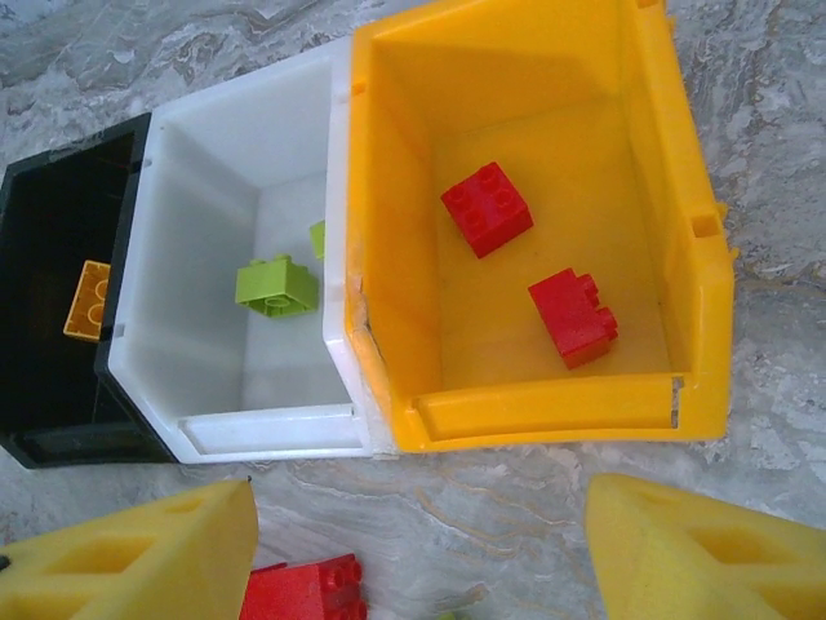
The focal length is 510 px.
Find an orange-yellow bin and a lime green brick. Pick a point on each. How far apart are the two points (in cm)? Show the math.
Orange-yellow bin: pixel (560, 91), depth ~ 24.7 cm
Lime green brick: pixel (279, 287), depth ~ 25.6 cm
Offset across the image ~ 17.0 cm
Depth offset = 25.6 - 24.7 = 0.9 cm
Straight-line distance = sqrt(offset across the image**2 + depth offset**2) = sqrt(17.0**2 + 0.9**2) = 17.0 cm
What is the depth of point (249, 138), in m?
0.275
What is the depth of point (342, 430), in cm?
21.4
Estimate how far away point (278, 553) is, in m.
0.253
